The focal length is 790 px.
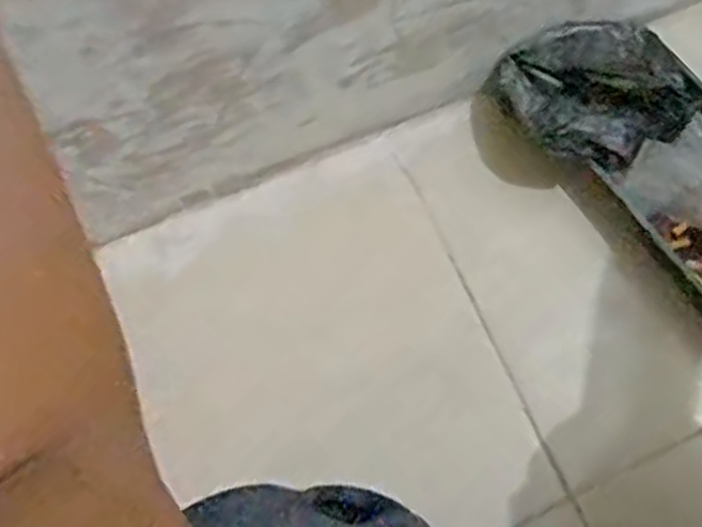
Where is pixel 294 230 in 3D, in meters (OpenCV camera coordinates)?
(-0.058, -0.036, 0.854)

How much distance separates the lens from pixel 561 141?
0.743 metres

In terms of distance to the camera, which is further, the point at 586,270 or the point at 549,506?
the point at 586,270

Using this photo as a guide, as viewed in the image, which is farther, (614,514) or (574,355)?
(574,355)

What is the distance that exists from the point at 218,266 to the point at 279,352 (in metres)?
0.112

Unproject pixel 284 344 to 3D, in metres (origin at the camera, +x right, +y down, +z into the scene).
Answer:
(-0.068, 0.084, 0.871)

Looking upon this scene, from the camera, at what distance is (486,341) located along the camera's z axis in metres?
0.783

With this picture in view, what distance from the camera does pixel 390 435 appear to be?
0.829m

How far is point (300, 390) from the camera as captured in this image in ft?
2.851

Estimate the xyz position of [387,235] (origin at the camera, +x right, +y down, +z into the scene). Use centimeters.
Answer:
(4.0, -3.0, 83.9)

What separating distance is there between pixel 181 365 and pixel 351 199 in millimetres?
241

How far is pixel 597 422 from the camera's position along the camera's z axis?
766 millimetres

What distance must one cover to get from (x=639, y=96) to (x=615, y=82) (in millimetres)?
27

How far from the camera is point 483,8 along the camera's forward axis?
71.1 centimetres

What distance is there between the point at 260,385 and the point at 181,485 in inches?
4.71

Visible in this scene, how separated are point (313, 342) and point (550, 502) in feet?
0.965

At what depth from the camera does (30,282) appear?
326mm

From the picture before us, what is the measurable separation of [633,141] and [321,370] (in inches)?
15.84

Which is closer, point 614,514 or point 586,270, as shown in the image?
point 614,514

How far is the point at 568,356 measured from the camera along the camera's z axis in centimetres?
79.1

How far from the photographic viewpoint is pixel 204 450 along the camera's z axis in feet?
2.769
